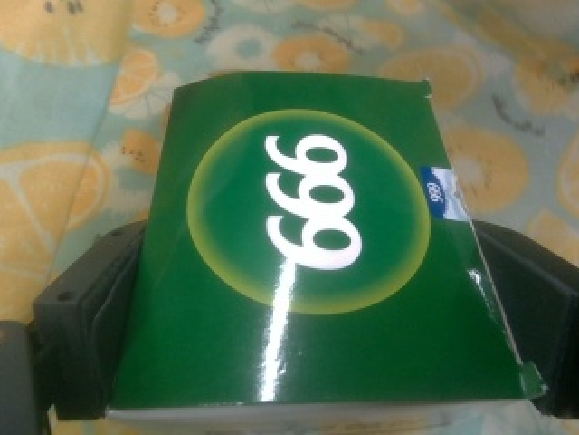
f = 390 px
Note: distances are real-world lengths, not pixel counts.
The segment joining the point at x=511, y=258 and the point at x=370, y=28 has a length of 21 cm.
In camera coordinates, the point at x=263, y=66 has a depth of 22 cm.
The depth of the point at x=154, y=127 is 19 cm.
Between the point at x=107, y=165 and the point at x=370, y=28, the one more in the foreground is the point at x=107, y=165.
